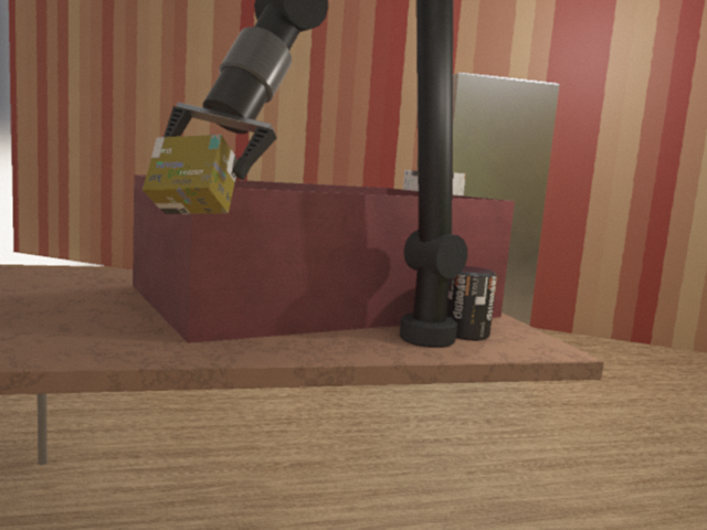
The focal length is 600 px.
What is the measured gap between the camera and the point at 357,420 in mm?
2460

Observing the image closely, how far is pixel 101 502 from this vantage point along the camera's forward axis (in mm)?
1723

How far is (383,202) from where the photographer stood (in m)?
0.963

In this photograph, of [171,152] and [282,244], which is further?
[282,244]

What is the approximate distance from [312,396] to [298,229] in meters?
1.891

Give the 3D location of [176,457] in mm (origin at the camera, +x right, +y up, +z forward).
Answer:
(-608, -661, 2024)

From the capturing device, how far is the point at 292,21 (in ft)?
2.347

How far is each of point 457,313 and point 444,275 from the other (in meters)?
0.097

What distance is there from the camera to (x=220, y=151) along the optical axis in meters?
0.646

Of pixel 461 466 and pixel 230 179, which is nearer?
pixel 230 179

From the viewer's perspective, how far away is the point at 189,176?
0.631 meters

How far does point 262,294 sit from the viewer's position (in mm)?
880

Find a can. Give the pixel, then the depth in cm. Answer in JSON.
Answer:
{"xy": [472, 303], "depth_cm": 94.9}

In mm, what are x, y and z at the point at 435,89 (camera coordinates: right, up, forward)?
(115, 245, 842)

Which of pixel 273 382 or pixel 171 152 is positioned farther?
pixel 273 382

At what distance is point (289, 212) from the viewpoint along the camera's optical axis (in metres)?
0.880

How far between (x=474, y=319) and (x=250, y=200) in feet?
1.303

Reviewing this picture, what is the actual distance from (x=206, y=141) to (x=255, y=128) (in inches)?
2.40

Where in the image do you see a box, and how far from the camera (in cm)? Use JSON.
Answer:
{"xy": [191, 175], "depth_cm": 63.1}
